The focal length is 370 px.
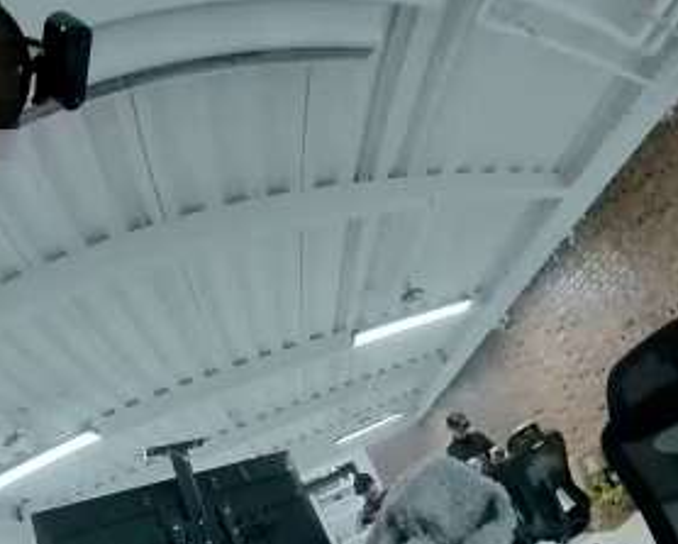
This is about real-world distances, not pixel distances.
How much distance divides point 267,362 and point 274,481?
176.6cm

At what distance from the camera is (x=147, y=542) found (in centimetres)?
115.6

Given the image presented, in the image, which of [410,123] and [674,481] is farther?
[410,123]

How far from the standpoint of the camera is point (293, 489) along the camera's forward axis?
161.1 cm

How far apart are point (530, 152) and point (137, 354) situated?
322.2 cm

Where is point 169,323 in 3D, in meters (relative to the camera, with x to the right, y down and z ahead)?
(-1.186, 0.299, 2.626)

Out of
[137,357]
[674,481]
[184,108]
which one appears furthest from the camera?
[137,357]

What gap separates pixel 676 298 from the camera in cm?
188.3

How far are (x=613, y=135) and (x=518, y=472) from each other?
249.4cm

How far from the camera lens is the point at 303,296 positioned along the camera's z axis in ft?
9.75

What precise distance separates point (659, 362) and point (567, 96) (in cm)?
241.1

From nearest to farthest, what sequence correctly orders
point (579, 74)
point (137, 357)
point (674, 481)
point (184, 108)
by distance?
point (674, 481)
point (184, 108)
point (579, 74)
point (137, 357)

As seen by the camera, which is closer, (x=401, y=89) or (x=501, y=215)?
(x=401, y=89)

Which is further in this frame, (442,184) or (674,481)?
(442,184)

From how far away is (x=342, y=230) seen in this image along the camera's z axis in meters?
2.62

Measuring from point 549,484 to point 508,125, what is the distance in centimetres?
241.5

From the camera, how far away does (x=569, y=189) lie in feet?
8.95

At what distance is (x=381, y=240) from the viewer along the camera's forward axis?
9.253 ft

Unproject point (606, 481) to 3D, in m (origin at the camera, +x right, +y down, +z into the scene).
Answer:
(2.274, 1.698, 2.238)

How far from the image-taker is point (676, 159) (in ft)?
6.11

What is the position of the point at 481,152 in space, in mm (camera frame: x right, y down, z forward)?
(919, -862, 2500)

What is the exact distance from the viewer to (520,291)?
133.72 inches

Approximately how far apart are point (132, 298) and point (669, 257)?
3.49 metres
